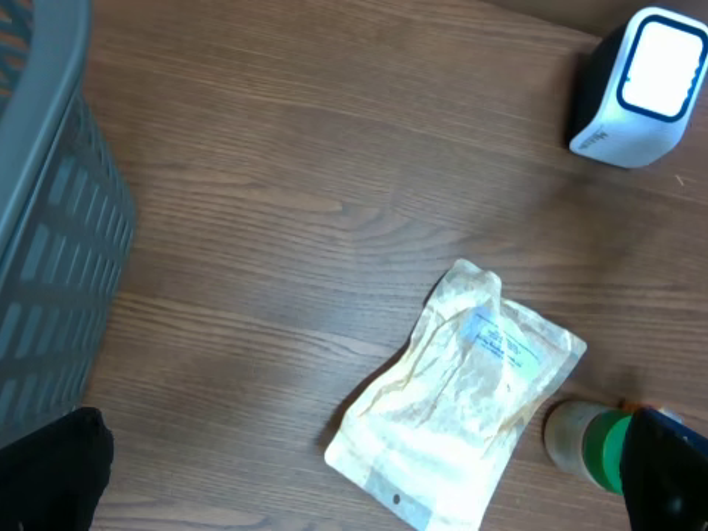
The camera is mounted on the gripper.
(1) For alignment with the basket at (x=3, y=208), how much vertical motion in the tool frame does the gripper need? (Unit: cm) Positive means up.
Solution: 2.1
(2) For alignment with the beige pouch at (x=422, y=444), how much vertical motion in the tool frame does the gripper need? (Unit: cm) Positive means up.
Solution: -24.4
(3) Do I correct left or right to get aligned with the beige pouch at (x=422, y=444)?
Solution: right
